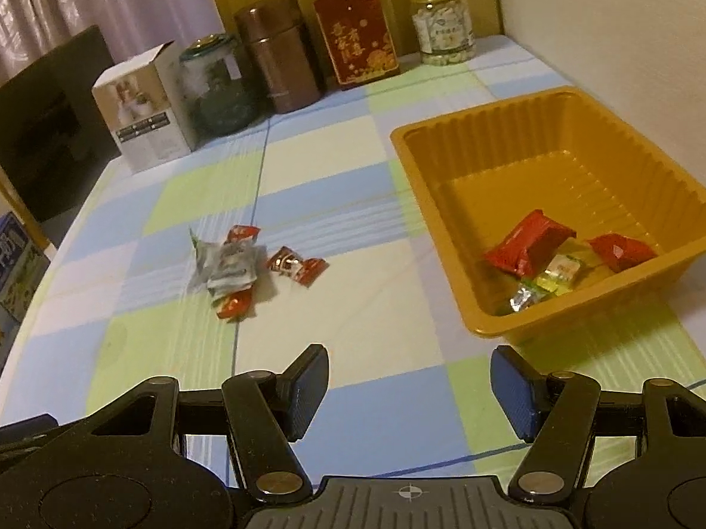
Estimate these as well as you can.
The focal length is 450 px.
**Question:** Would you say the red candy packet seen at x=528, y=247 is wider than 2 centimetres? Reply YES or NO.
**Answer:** YES

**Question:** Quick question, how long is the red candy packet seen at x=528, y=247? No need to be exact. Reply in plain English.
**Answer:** Probably 6 centimetres.

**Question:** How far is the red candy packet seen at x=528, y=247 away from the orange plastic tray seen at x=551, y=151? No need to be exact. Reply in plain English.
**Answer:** 18 centimetres

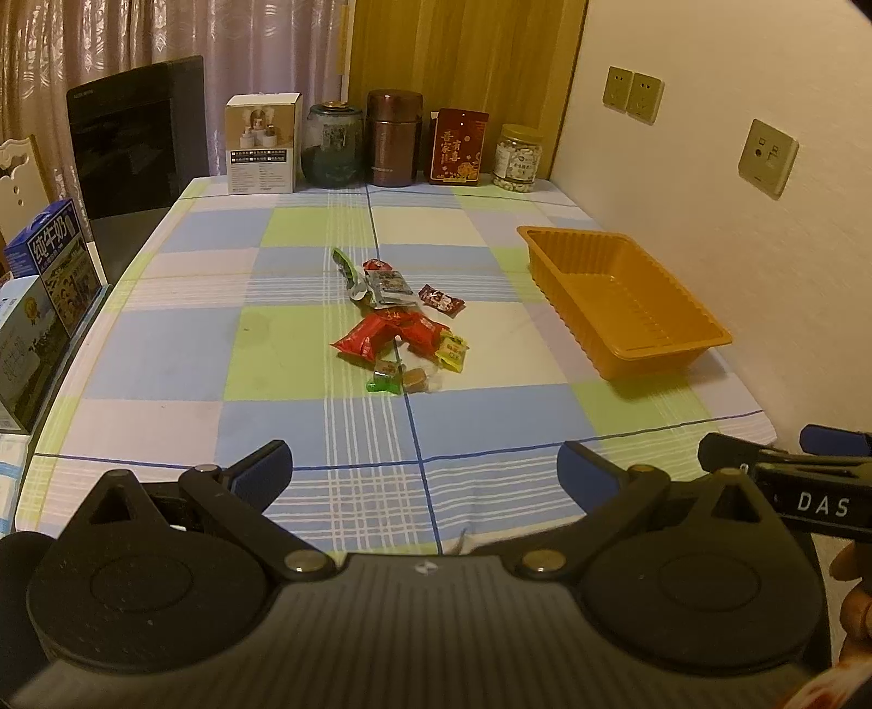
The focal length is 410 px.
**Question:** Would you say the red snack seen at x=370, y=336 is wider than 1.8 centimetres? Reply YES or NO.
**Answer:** YES

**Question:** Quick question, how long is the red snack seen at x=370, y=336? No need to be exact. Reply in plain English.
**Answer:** Probably 5 centimetres.

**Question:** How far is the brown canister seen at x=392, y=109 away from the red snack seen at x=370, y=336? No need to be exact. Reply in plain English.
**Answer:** 52 centimetres

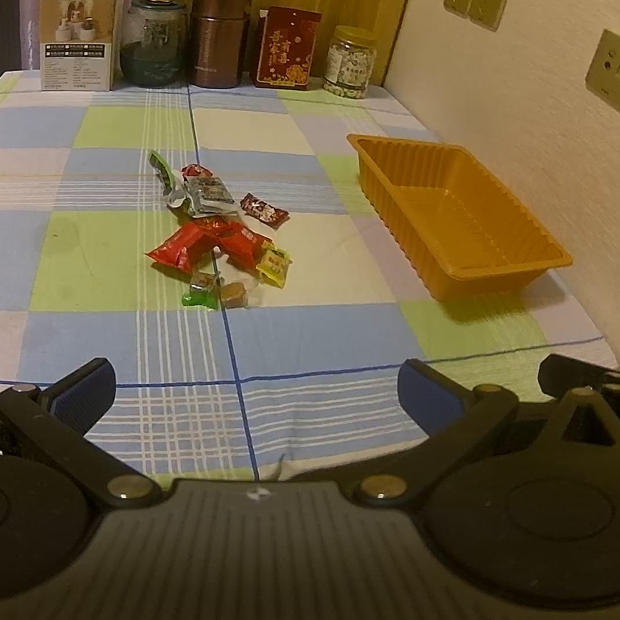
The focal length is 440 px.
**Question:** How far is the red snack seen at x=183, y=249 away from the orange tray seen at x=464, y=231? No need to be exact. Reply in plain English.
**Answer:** 38 centimetres

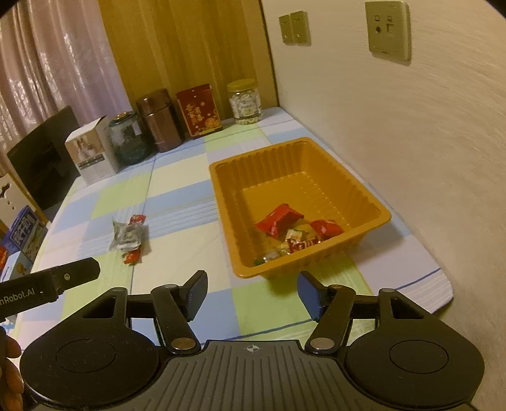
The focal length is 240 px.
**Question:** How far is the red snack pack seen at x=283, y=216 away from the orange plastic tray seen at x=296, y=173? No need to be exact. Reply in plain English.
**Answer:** 16 centimetres

